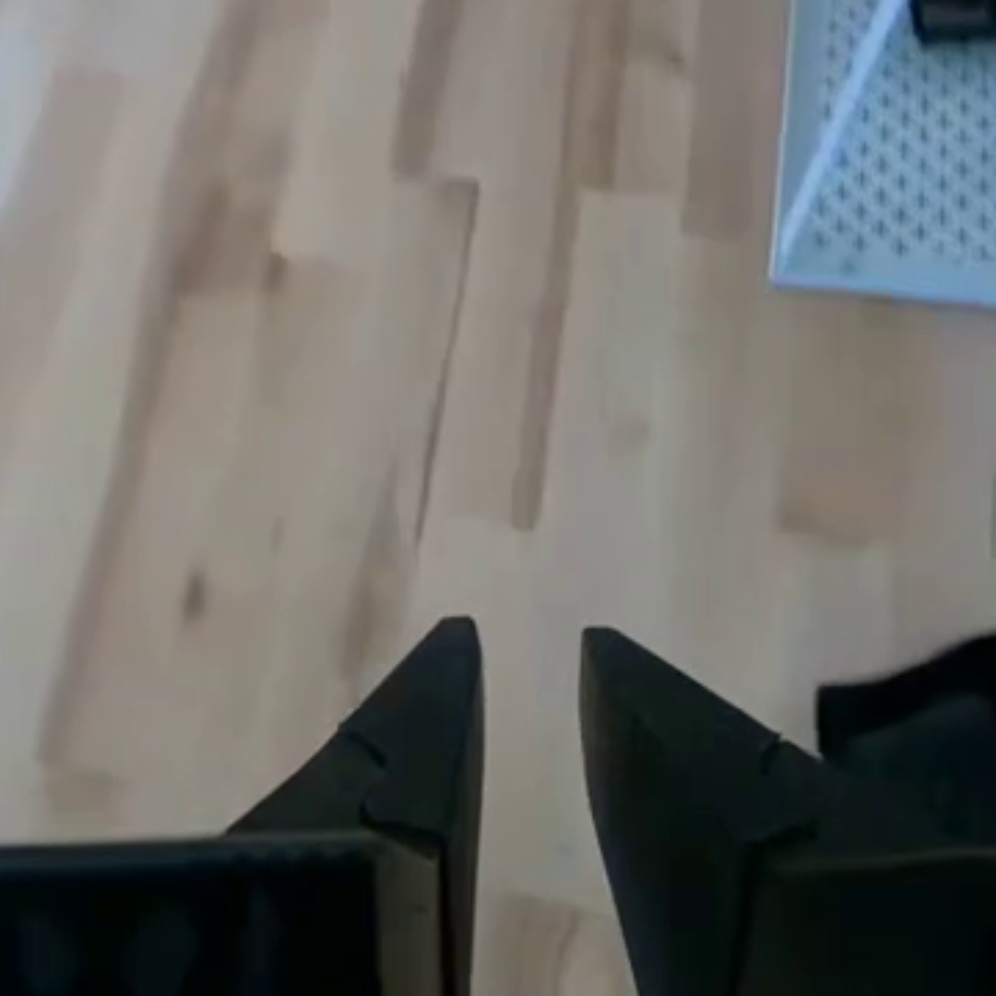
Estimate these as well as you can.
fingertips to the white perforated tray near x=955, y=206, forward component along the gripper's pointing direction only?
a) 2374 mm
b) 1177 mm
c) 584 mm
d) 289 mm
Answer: d) 289 mm
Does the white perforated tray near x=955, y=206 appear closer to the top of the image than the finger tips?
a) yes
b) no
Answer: a) yes
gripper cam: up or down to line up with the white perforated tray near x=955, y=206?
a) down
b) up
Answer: b) up
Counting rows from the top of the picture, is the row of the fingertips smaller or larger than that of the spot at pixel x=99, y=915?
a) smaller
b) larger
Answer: a) smaller
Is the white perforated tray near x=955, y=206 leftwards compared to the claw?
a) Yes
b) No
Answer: b) No
